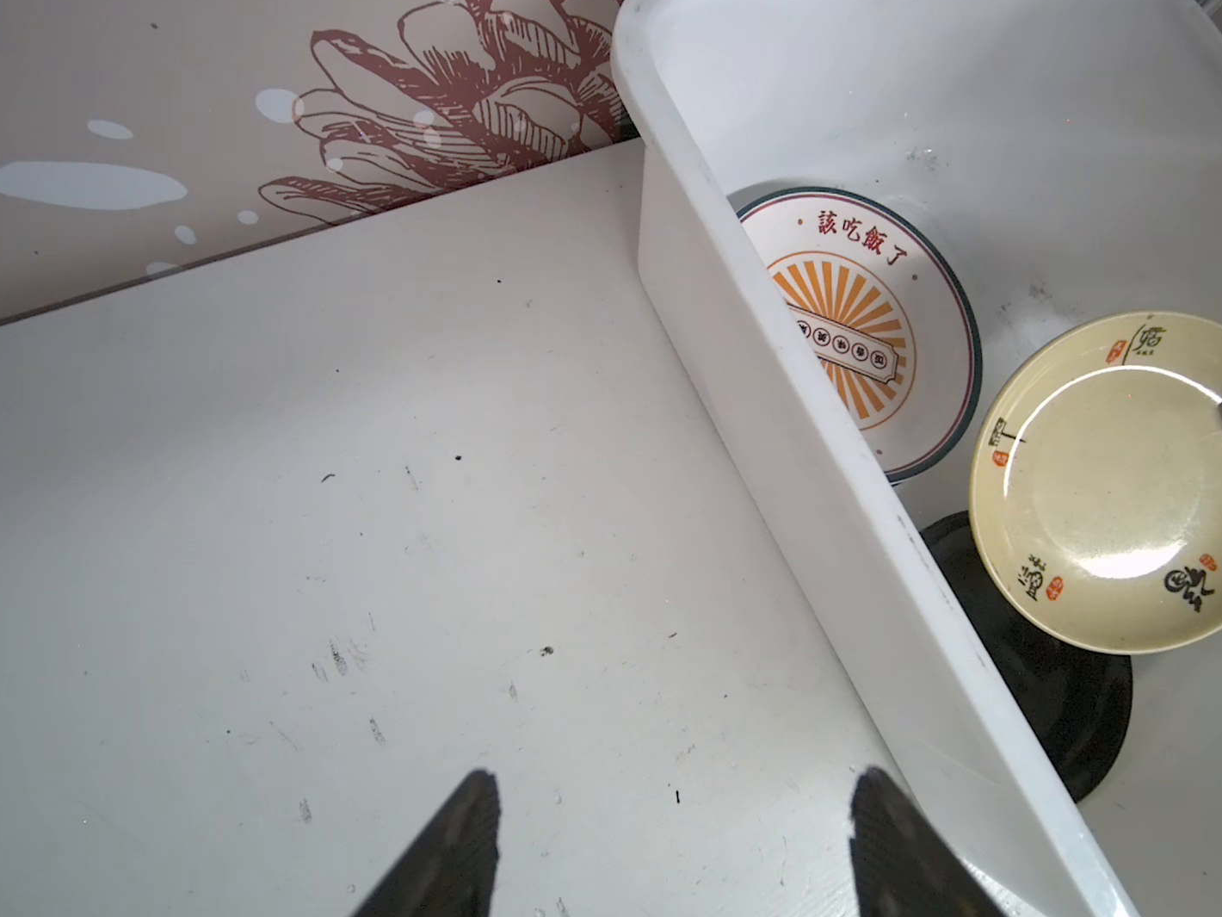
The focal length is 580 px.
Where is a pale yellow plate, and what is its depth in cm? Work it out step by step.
Position in the image: (1138, 517)
Endpoints: (1070, 331), (1206, 635)
Apparent size = sqrt((1206 - 1070)^2 + (635 - 331)^2) = 333 px
True size ≈ 15.1 cm
Depth = focal length * true size / apparent size = 580 * 15.1 / 333 = 26.3 cm
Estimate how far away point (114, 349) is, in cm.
29.8
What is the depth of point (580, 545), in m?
0.316
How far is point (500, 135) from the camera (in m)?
0.361
